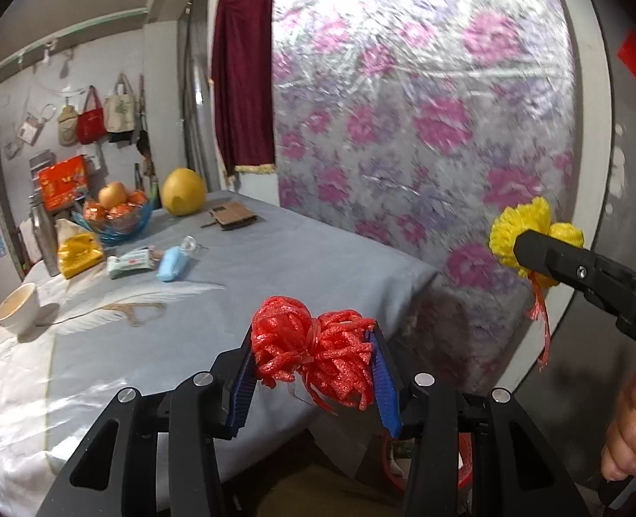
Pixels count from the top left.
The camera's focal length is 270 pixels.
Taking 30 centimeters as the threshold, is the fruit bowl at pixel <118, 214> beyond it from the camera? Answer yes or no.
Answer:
Yes
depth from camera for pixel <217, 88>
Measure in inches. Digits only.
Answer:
39.1
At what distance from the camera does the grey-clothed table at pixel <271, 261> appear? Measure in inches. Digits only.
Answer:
15.9
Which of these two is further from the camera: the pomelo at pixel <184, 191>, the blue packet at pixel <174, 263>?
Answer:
pomelo
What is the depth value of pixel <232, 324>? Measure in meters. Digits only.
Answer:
0.284
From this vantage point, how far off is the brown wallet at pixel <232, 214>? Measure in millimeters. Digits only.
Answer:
568
